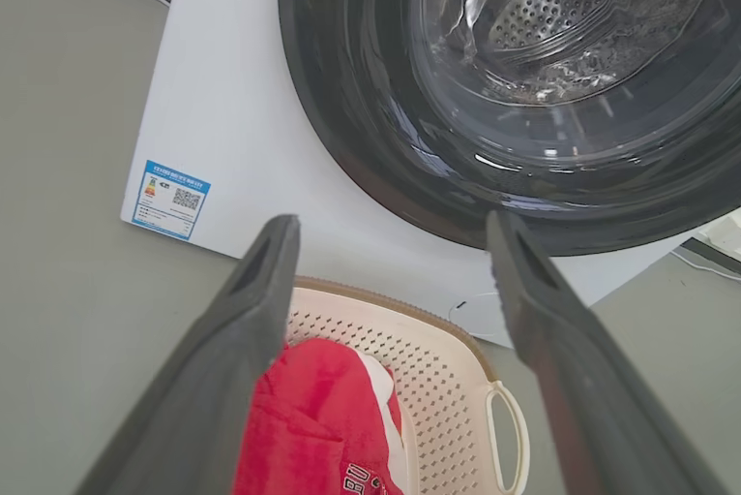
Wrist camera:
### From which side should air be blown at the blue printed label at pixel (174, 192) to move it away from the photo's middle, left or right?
Right.

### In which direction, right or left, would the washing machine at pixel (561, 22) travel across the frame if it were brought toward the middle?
Left.

